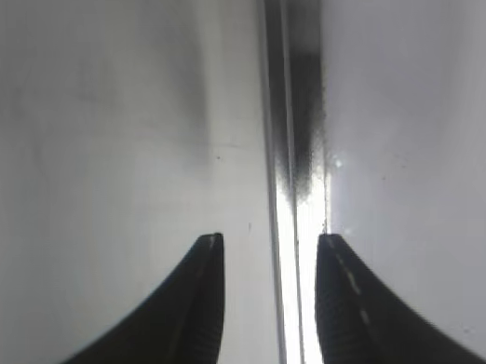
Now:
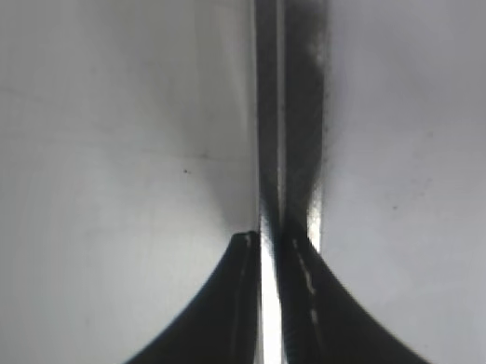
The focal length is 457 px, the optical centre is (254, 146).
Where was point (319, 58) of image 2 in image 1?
[317, 62]
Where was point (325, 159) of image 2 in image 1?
[325, 141]
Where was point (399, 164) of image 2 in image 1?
[384, 144]
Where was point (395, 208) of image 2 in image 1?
[383, 180]
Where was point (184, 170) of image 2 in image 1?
[216, 154]
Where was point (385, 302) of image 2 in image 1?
[381, 262]
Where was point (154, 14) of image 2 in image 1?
[193, 34]
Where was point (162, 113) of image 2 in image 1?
[199, 108]
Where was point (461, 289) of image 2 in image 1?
[443, 249]
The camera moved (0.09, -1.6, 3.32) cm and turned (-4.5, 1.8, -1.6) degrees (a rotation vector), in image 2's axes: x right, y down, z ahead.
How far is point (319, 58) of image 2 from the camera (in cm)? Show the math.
Same point in image 1: (317, 62)
Lens distortion: small
With the camera's turn undone = (317, 62) rotated by (4.5, -1.8, 1.6) degrees = (306, 26)
Shift in y = 26 - 58 = -32 px
Pixels from centre = 26 - 146 = -120 px
Depth = (focal length * move down - pixels from centre * move ahead) / shift = (457 * (-1.6) - (-120) * 3.32) / (-32) = (-731.2 - (-398.4)) / (-32) = -332.8 / (-32) = 10.4 cm
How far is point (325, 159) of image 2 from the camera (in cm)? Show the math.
Same point in image 1: (325, 141)
Lens distortion: small
With the camera's turn undone = (325, 141) rotated by (4.5, -1.8, 1.6) degrees = (311, 107)
Shift in y = 107 - 159 = -52 px
Pixels from centre = 107 - 146 = -39 px
Depth = (focal length * move down - pixels from centre * move ahead) / shift = (457 * (-1.6) - (-39) * 3.32) / (-52) = (-731.2 - (-129.48)) / (-52) = -601.72 / (-52) = 11.6 cm
